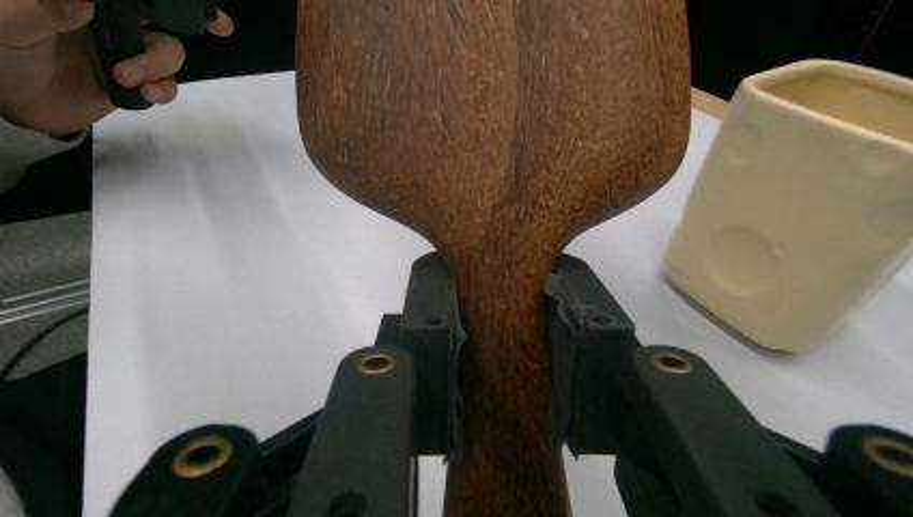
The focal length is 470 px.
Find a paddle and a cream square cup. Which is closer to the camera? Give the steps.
Paddle: pixel (492, 113), depth ≈ 8.6 cm
Cream square cup: pixel (791, 242), depth ≈ 19.0 cm
Compare the depths: 8.6 < 19.0
Closer to the camera: paddle
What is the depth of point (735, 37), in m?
1.395
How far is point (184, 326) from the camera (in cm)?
22.1
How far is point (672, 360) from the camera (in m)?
0.071
